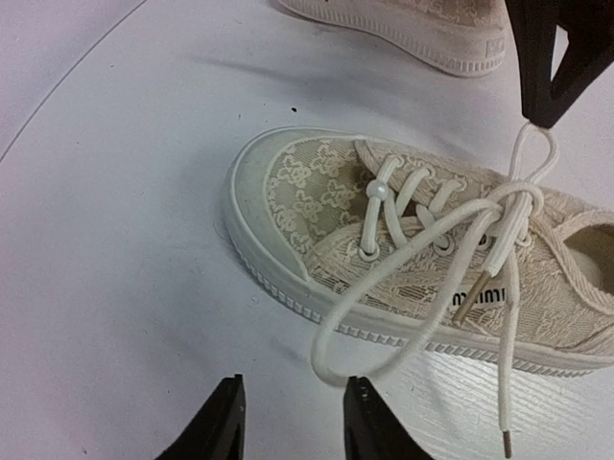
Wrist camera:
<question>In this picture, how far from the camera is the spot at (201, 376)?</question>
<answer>Approx. 17.0 centimeters</answer>
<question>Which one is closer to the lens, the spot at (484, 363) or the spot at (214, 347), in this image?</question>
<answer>The spot at (484, 363)</answer>
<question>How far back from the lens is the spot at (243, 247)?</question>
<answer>Approx. 15.9 centimeters</answer>
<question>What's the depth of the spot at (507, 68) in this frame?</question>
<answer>Approx. 22.2 centimeters</answer>
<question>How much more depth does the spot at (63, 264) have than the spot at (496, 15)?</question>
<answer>Approx. 4.7 centimeters</answer>
